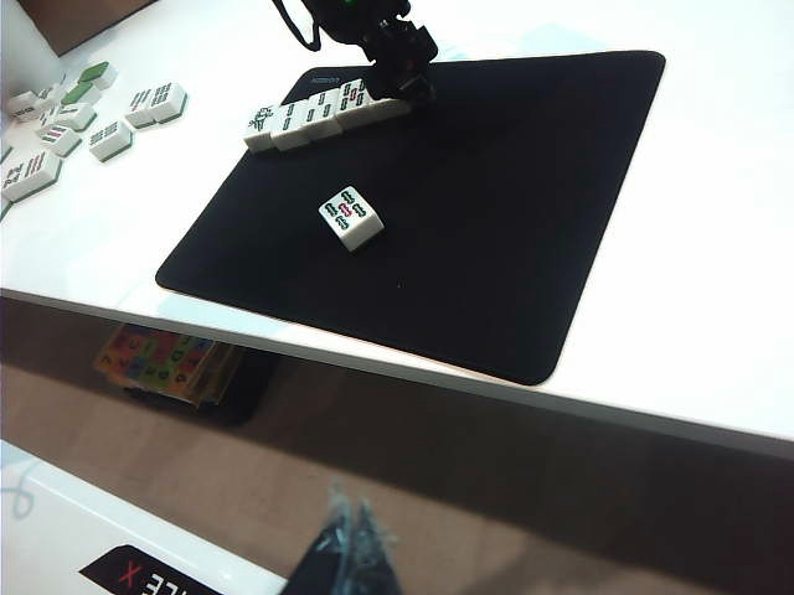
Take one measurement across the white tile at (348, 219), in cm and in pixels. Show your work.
Physical size ≈ 3.2 cm
Edges: (334, 231), (368, 204)
Size in pixels = √((368 − 334)² + (231 − 204)²) = 43 px
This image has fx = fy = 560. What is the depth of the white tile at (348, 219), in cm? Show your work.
Distance from the camera = focal length × physical size / size in pixels = 560 × 3.2 / 43 = 41.7 cm
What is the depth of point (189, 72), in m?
0.721
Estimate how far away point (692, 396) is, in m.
0.280
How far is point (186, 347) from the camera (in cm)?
131.9
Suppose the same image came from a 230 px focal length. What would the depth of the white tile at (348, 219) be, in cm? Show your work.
Distance from the camera = focal length × physical size / size in pixels = 230 × 3.2 / 43 = 17.1 cm
